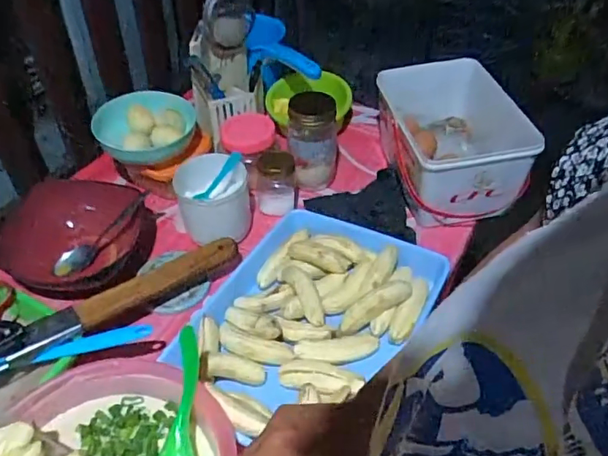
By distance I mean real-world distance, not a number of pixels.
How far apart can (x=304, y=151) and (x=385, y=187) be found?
0.141 m

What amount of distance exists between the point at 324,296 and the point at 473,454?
1.397 feet

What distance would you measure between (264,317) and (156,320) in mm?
149

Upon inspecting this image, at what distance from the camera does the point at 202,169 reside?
2.313 feet

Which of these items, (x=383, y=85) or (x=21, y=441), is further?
(x=383, y=85)

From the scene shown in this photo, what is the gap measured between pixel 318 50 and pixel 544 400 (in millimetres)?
842

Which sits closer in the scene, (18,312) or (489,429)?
(489,429)

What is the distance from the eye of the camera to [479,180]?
0.666 m

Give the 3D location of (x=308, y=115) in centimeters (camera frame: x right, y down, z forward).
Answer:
(0.7, -15.9, 72.5)

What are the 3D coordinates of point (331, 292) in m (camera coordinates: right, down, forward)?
(0.034, 0.081, 0.644)

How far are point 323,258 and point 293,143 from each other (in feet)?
0.642

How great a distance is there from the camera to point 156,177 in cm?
76.1

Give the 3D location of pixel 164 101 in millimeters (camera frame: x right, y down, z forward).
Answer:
(-217, -197, 796)

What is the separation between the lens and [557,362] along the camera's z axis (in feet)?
0.665

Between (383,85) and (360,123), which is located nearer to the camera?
(383,85)

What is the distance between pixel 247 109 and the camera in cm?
84.3

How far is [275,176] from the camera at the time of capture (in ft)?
2.384

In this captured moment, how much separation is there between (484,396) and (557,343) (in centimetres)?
3.9

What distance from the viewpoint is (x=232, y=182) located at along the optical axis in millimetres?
712

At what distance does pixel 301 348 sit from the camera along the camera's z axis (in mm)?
579

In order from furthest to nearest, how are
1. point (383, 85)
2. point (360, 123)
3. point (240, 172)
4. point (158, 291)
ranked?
1. point (360, 123)
2. point (383, 85)
3. point (240, 172)
4. point (158, 291)

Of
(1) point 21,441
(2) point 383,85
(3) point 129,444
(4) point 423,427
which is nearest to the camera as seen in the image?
(4) point 423,427

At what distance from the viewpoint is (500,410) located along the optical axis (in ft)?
0.704
